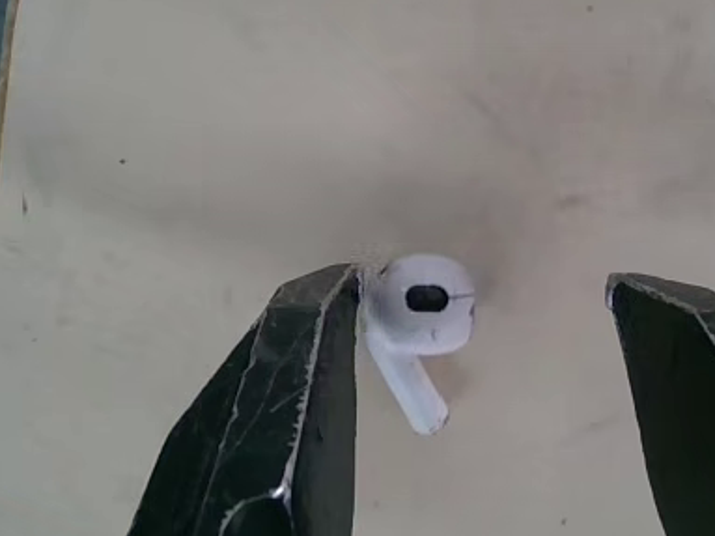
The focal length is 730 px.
Would you say the surface at [678, 322] is behind the earbud seen at [413, 309], depth-wise, from the camera's view? Write 1 for yes and 0 for no.
0
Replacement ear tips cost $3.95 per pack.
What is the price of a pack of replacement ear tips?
$3.95
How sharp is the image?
The image is somewhat soft and lacks fine detail.
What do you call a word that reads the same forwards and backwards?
a palindrome
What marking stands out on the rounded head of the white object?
a dark oval patch
Depth reading at the surface at [40, 383]?
12.6 cm.
Work out how far the surface at [678, 322] is from the earbud seen at [413, 309].
4.4 cm.
Of the surface at [185, 111] and the surface at [269, 505], which sits deeper in the scene?
The surface at [185, 111].
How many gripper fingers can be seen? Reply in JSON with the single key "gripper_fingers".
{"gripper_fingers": 2}
